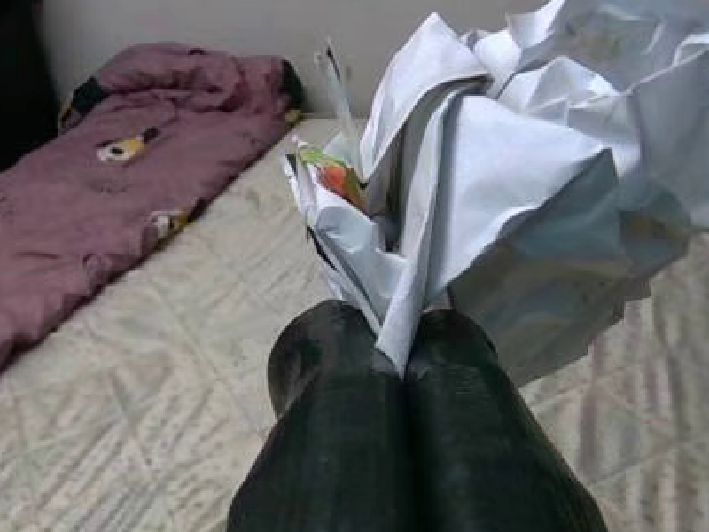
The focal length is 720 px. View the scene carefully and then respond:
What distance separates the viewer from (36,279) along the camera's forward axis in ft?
2.827

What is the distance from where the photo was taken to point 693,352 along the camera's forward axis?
2.189 ft

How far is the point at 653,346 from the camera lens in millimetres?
680

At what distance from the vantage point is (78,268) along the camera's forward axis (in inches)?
34.51

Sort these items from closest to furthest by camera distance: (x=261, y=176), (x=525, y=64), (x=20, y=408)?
(x=525, y=64) < (x=20, y=408) < (x=261, y=176)

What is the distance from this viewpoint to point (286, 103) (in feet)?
4.281

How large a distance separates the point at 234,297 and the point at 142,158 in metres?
0.456

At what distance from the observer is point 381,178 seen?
0.115 meters

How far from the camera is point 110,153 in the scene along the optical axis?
3.961ft

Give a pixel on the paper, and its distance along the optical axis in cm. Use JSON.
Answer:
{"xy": [578, 169], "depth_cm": 9.8}

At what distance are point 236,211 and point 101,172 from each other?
0.881 feet

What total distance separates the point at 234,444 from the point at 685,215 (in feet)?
1.799

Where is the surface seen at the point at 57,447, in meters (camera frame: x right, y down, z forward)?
(-0.268, 0.164, 0.634)

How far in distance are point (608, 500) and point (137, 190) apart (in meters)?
0.790

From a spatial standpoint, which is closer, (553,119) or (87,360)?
(553,119)

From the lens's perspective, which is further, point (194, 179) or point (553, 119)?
point (194, 179)

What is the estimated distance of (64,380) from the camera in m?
0.724

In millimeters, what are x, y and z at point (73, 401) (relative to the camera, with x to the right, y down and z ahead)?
(-275, 132, 689)
